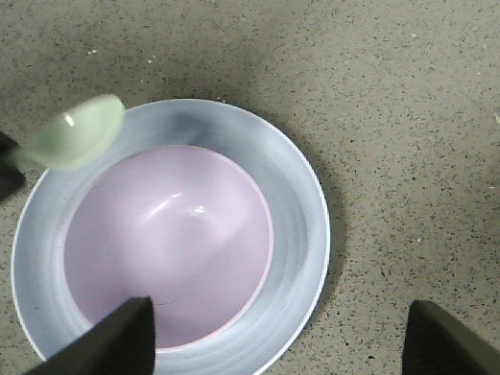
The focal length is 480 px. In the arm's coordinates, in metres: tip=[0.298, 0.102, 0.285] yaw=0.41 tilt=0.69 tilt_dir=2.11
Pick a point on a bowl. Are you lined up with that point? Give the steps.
Bowl: pixel (199, 371)
Where the gripper would land if it went straight down: (309, 354)
Error right in the image ≈ -0.072 m
Error up in the image ≈ -0.012 m
Image right, in the arm's axes = (cos(yaw), sin(yaw)) = (cos(0.41), sin(0.41)) = (0.917, 0.399)
Image up, in the arm's axes = (-sin(yaw), cos(yaw)) = (-0.399, 0.917)
Move = error right × image right + error up × image up = -0.072 × (0.917, 0.399) + (-0.012) × (-0.399, 0.917) = (-0.061, -0.040) m
Target = tip + move = (0.298, 0.102) + (-0.061, -0.040) = (0.237, 0.062) m
Length of the move = √((-0.061)² + (-0.040)²) = 0.073 m
Lined up (within 0.02 m)? 0.073 ≥ 0.02, so no
